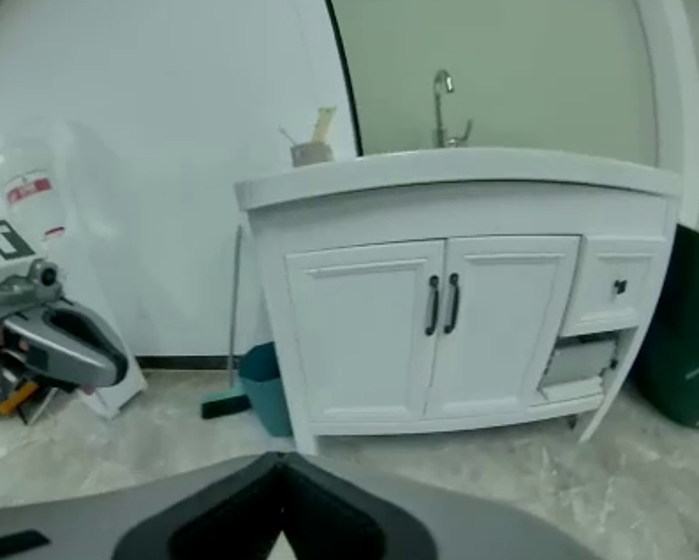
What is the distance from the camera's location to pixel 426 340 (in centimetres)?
55.2

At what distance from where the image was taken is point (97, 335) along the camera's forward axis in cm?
17.1

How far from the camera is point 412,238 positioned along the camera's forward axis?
1.554 feet

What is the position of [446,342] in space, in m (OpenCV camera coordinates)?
(0.206, 0.125, 0.554)

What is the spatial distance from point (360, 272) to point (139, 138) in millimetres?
1011

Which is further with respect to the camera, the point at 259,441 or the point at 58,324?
the point at 259,441

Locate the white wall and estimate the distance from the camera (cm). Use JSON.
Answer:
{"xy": [155, 108], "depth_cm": 75.2}

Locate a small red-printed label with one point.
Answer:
(27, 187)

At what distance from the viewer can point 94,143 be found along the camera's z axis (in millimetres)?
761

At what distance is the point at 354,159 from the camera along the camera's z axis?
0.395m

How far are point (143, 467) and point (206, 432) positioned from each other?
0.961ft

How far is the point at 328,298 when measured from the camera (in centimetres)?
51.0

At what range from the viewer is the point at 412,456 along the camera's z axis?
0.733 meters

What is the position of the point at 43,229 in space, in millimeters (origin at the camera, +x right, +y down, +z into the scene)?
(-1231, -279, 659)

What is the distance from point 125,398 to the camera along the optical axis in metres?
0.924

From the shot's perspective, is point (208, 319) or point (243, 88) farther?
point (208, 319)

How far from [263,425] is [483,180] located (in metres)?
0.987

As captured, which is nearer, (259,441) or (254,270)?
(259,441)

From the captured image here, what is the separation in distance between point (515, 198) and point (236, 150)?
82.4cm
